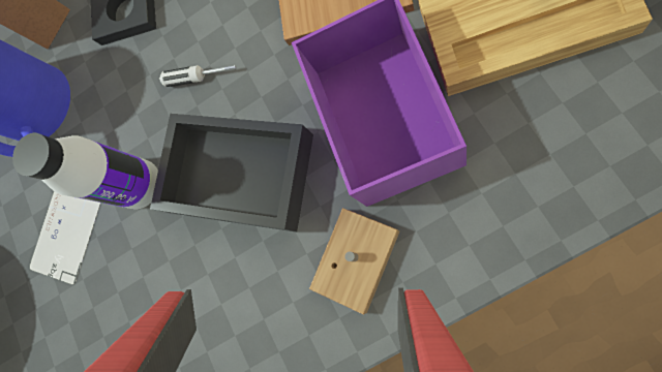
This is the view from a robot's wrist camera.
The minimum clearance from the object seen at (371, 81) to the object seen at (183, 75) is 7.0 cm.
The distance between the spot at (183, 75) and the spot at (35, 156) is 14.4 cm.
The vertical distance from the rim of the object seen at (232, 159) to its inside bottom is 2.1 cm.
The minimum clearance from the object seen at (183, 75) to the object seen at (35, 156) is 6.8 cm.
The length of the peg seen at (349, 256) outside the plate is 1.5 cm.
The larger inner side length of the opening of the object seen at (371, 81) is 11.7 cm.
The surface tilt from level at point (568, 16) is 0°.
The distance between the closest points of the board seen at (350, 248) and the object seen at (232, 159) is 3.1 cm.
